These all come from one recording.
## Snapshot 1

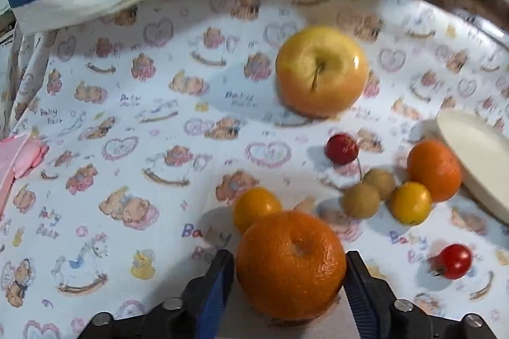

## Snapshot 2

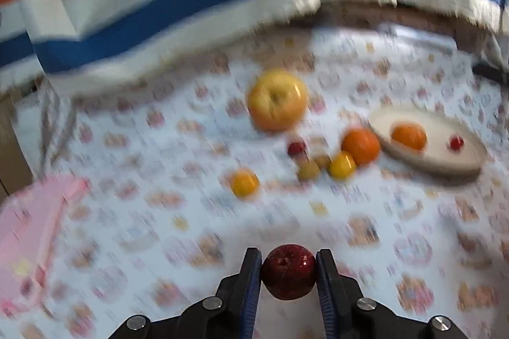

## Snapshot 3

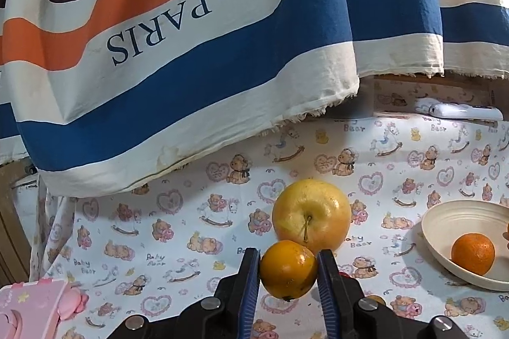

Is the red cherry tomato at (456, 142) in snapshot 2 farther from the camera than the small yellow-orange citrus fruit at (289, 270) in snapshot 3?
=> yes
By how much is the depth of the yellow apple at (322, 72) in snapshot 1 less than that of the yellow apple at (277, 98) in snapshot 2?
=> 12.7 centimeters
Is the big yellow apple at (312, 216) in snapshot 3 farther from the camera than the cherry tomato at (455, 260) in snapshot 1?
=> yes
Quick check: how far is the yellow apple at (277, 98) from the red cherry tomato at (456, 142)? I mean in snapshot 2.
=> 27.4 centimeters
